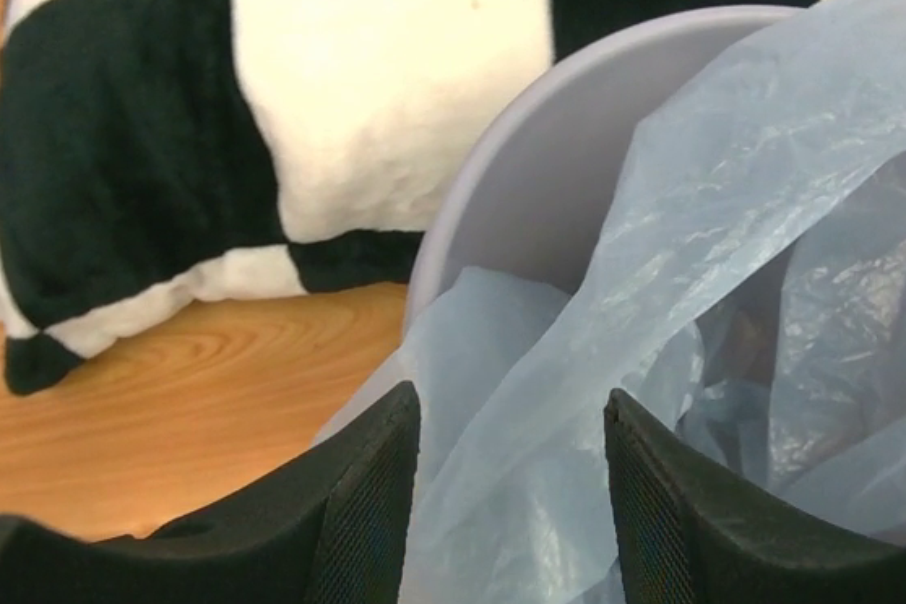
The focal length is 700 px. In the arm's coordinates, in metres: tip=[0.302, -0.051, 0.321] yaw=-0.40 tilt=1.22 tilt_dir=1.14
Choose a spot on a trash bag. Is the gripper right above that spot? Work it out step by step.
Trash bag: at (877, 297)
Spot straight below the gripper: (501, 401)
Gap right in the image ≈ 0.147 m
Gap up in the image ≈ 0.060 m
Image right, in the arm's axes = (cos(yaw), sin(yaw)) = (cos(-0.40), sin(-0.40)) = (0.921, -0.389)
Image up, in the arm's axes = (-sin(yaw), cos(yaw)) = (0.389, 0.921)
Move = gap right × image right + gap up × image up = 0.147 × (0.921, -0.389) + 0.060 × (0.389, 0.921) = (0.159, -0.002) m
Goal = tip + move = (0.302, -0.051) + (0.159, -0.002) = (0.461, -0.053) m
Distance to move = √(0.159² + (-0.002)²) = 0.159 m
Lined up (within 0.02 m)? 0.159 ≥ 0.02, so no
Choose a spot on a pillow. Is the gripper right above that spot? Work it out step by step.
Pillow: at (270, 57)
Spot straight below the gripper: (501, 401)
Gap right in the image ≈ -0.102 m
Gap up in the image ≈ 0.177 m
Image right, in the arm's axes = (cos(yaw), sin(yaw)) = (cos(-0.40), sin(-0.40)) = (0.921, -0.389)
Image up, in the arm's axes = (-sin(yaw), cos(yaw)) = (0.389, 0.921)
Move = gap right × image right + gap up × image up = -0.102 × (0.921, -0.389) + 0.177 × (0.389, 0.921) = (-0.025, 0.203) m
Goal = tip + move = (0.302, -0.051) + (-0.025, 0.203) = (0.277, 0.152) m
Distance to move = √((-0.025)² + 0.203²) = 0.205 m
Lined up (within 0.02 m)? 0.205 ≥ 0.02, so no
